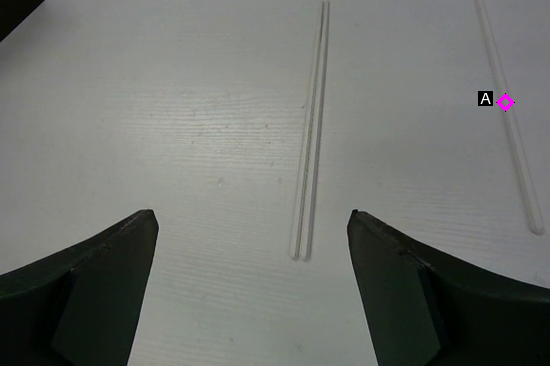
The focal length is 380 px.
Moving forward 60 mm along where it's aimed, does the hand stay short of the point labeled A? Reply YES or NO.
YES.

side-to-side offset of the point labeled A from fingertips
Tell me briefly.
For the point labeled A: 194 mm to the right.

